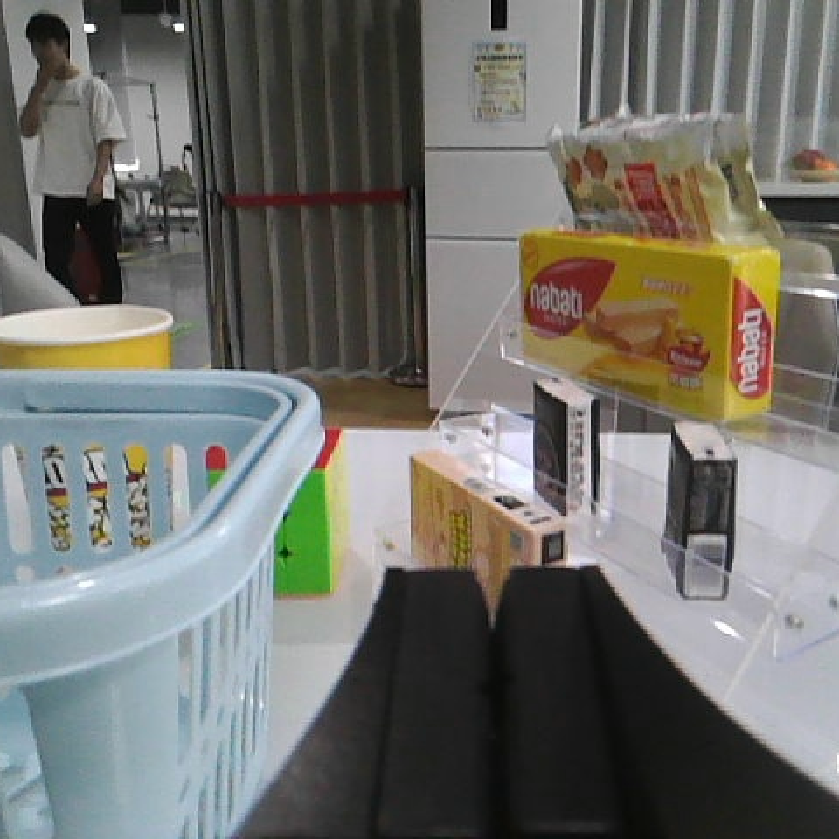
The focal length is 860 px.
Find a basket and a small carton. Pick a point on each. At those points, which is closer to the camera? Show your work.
Basket: pixel (95, 665), depth ≈ 21.1 cm
Small carton: pixel (663, 322), depth ≈ 49.4 cm
Compare the depths: 21.1 < 49.4
Closer: basket
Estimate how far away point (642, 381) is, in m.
0.519
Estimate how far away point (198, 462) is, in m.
0.408
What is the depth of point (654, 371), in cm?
50.9
